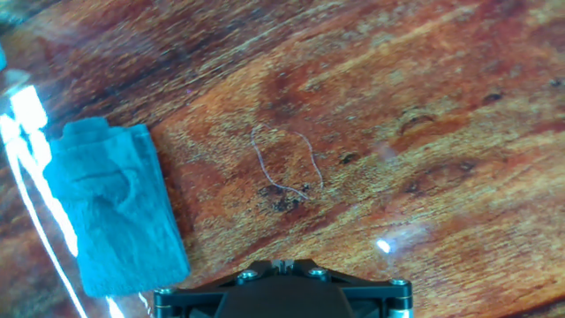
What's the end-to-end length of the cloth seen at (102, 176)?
It's 20.1cm long.

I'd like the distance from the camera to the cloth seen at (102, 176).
About 42.9cm.

